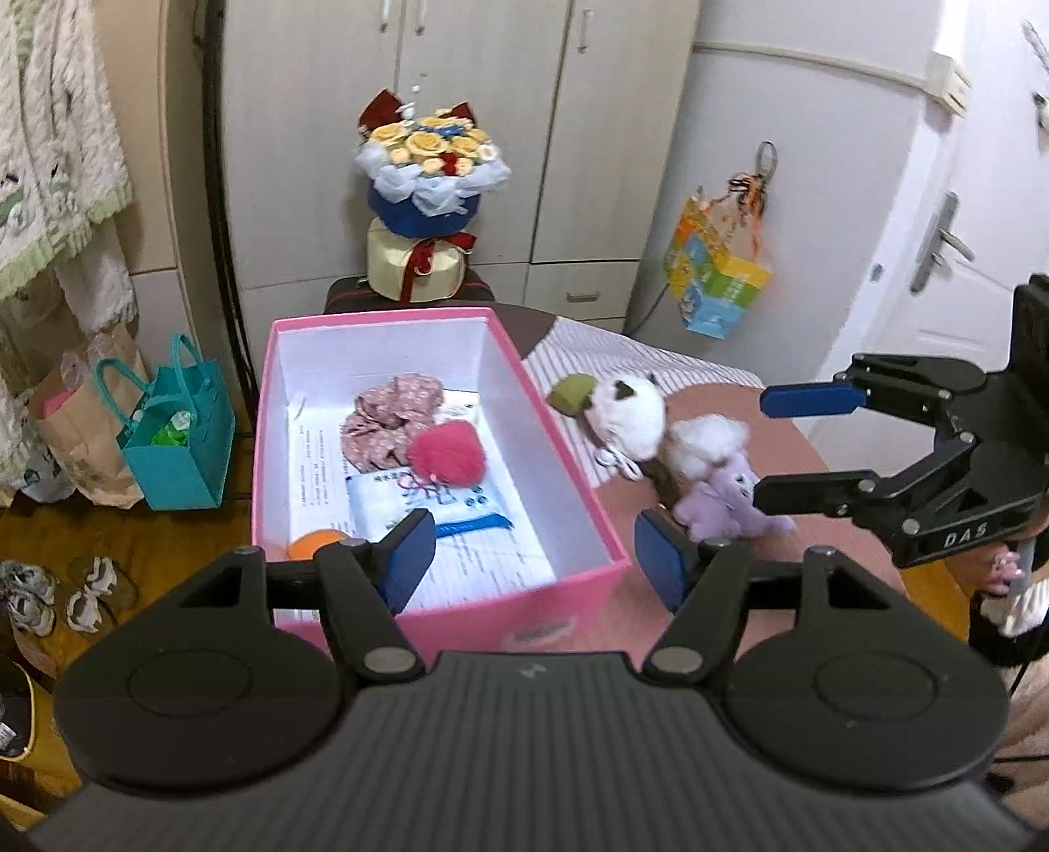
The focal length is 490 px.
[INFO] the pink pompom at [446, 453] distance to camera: 38.0 centimetres
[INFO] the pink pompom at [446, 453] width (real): 5.9 centimetres
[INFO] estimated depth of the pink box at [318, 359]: 42.3 centimetres
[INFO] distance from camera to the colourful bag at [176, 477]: 77.3 centimetres
